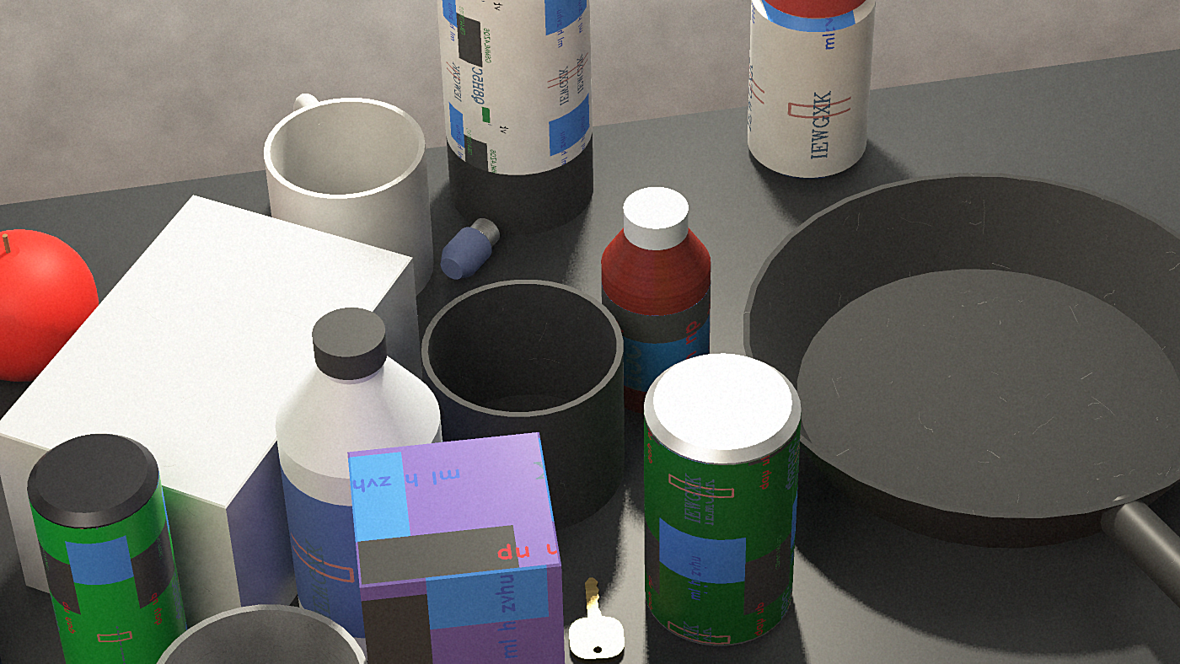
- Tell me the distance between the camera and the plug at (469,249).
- Measured from the camera, the plug at (469,249) is 1366 millimetres away.
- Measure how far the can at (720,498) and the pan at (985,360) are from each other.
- The can at (720,498) and the pan at (985,360) are 246 millimetres apart.
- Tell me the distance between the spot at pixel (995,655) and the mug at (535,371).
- The distance from the spot at pixel (995,655) to the mug at (535,371) is 263 millimetres.
